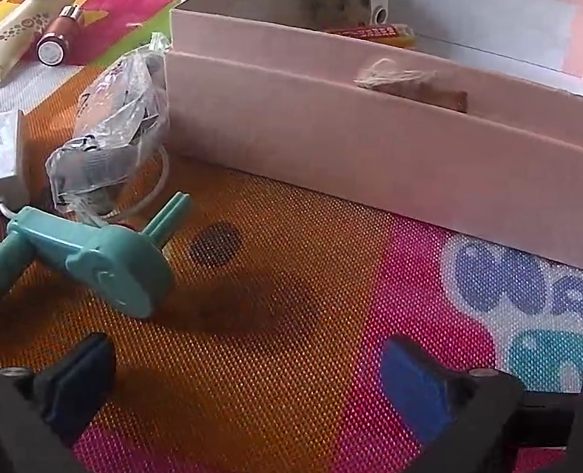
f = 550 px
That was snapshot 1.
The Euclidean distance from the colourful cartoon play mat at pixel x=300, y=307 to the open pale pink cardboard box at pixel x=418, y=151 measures seven centimetres.
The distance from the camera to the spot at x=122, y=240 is sixteen centimetres.
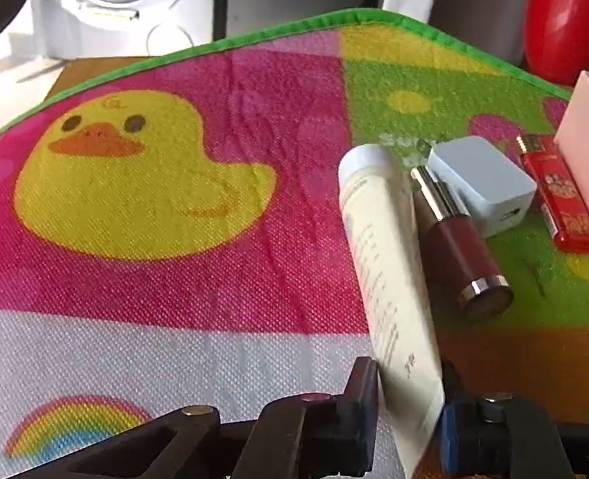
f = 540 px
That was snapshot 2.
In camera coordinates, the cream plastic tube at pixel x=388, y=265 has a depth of sixteen centimetres.
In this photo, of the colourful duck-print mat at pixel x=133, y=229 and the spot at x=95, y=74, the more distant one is the spot at x=95, y=74.
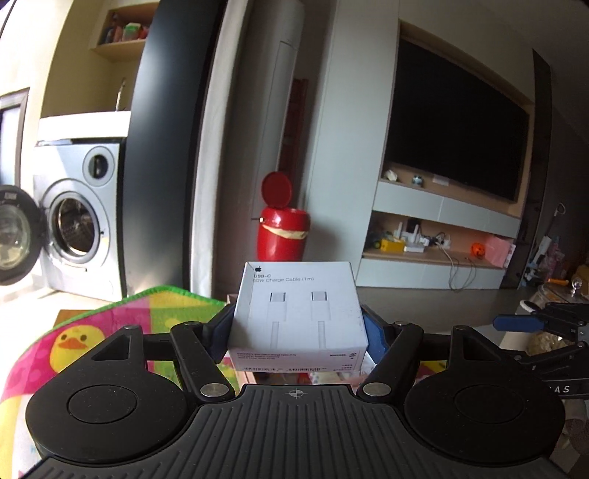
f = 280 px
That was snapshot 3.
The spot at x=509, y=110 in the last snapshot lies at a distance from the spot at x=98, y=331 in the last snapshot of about three hundred centimetres.
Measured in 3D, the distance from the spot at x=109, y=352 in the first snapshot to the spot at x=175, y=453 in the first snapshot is four centimetres.
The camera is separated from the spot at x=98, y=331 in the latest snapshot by thirty-two centimetres.
